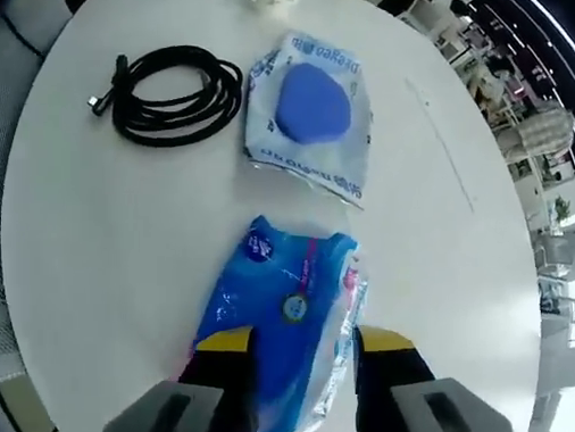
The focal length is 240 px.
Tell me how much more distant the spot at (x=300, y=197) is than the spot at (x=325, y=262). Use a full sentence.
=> Subtracting the depth of the spot at (x=325, y=262) from that of the spot at (x=300, y=197) gives 5.7 centimeters.
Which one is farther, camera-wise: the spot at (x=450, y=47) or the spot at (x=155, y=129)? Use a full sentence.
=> When the spot at (x=450, y=47) and the spot at (x=155, y=129) are compared by camera distance, the farther is the spot at (x=450, y=47).
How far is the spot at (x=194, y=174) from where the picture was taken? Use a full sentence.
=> The range from the camera to the spot at (x=194, y=174) is 15.7 centimeters.
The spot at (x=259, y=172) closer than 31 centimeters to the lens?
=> Yes
